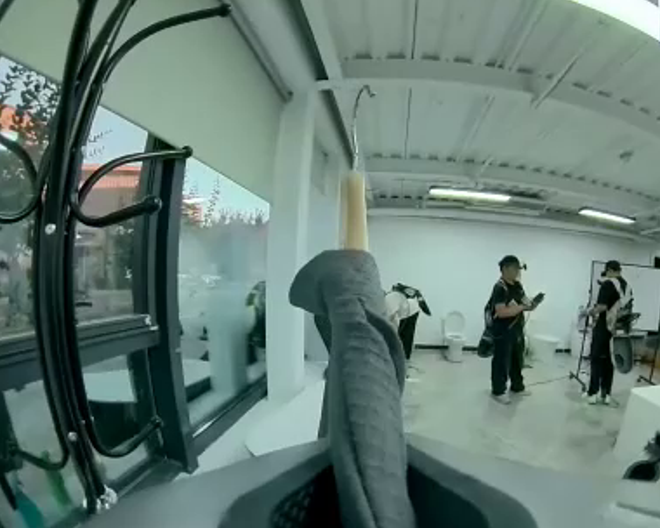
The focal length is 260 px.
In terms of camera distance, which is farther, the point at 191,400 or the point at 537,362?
the point at 537,362

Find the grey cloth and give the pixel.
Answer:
(370,459)

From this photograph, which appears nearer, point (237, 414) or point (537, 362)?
point (237, 414)

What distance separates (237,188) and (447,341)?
3694 millimetres

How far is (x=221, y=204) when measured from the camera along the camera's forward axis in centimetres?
130.4

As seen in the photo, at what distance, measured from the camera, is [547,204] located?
11.004 feet

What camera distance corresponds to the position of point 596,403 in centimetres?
173.0

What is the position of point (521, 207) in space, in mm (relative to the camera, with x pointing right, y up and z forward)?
(2978, 1009, 3519)

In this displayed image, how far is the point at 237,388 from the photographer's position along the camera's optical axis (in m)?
1.537

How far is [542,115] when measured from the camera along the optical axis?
1806 millimetres

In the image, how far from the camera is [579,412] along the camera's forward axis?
1.647m

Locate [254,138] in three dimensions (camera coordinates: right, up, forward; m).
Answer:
(-0.424, 0.701, 1.426)

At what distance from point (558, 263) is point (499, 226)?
1.305 meters

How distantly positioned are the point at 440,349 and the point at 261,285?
11.732 ft

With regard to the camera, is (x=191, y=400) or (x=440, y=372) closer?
(x=191, y=400)

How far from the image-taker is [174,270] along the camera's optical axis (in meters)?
0.941

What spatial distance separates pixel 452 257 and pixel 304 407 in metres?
3.610

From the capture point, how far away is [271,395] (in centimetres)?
160.3
